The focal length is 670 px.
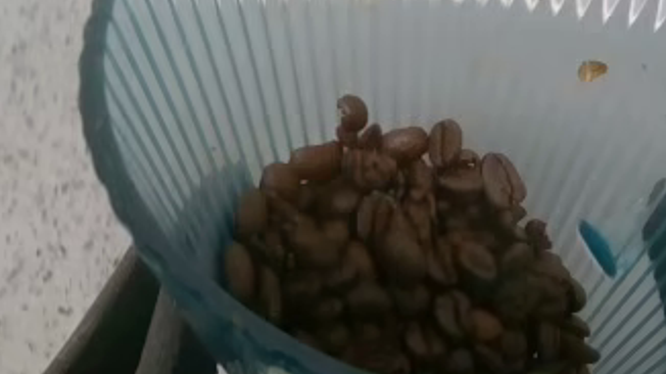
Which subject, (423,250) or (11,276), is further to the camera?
(11,276)

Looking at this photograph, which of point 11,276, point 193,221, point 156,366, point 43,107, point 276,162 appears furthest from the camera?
point 43,107

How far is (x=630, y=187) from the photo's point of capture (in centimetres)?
12.7

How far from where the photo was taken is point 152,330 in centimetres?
8.9

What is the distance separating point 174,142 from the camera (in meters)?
0.099

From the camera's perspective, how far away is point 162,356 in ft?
0.278

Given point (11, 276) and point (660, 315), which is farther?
point (11, 276)

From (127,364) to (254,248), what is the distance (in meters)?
0.036

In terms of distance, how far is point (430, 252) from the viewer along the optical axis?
119 millimetres

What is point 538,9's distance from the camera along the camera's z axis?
0.413 feet

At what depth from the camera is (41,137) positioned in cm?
28.1

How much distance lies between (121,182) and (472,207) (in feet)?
0.233

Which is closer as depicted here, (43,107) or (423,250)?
(423,250)

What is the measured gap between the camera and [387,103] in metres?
0.138

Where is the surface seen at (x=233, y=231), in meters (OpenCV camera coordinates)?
(-0.017, 0.008, 0.119)

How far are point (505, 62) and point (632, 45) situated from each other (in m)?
0.025

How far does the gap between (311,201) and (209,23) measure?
0.036 m

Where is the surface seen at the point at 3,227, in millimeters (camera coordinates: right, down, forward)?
(-121, 16, 255)

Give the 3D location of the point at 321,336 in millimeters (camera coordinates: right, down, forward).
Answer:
(-2, 26, 113)

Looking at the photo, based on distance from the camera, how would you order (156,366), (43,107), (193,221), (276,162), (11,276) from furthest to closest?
(43,107) → (11,276) → (276,162) → (193,221) → (156,366)

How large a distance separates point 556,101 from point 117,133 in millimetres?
89

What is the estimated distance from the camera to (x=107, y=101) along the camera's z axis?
0.079 meters

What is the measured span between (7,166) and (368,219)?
0.668 ft
